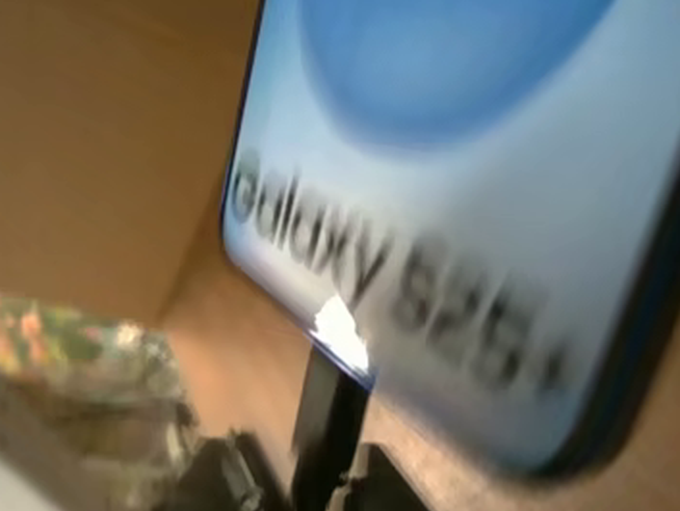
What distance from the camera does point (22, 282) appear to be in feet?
2.598

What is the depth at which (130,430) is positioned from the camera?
99.38 inches

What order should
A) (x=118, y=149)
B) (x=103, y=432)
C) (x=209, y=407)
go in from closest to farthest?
(x=209, y=407), (x=118, y=149), (x=103, y=432)

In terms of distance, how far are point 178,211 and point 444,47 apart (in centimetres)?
81.4

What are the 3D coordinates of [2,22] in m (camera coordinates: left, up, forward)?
(0.368, 0.255, 0.649)

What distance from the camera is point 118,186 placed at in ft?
2.602

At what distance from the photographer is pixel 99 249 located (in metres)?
0.818

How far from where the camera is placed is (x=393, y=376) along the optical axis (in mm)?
73

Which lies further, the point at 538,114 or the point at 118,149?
the point at 118,149

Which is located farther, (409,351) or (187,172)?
(187,172)

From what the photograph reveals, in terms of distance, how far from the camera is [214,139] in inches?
32.67

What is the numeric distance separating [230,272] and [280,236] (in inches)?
26.51

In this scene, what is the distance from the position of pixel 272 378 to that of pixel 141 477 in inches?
90.92

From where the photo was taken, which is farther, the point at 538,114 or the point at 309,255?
the point at 309,255

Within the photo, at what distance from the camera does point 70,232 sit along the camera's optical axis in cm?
79.1

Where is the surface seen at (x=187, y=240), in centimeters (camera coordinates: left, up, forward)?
(21.6, 2.2, 87.2)

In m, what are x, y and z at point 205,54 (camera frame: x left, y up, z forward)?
(0.171, 0.254, 0.776)

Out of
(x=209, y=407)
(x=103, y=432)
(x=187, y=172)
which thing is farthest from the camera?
(x=103, y=432)

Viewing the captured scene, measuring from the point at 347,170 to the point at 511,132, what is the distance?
0.079 ft

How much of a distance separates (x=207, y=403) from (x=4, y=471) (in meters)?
0.446

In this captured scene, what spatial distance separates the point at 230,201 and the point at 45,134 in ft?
2.353

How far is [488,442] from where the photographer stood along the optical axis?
2.47 inches

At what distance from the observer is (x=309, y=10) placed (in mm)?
89
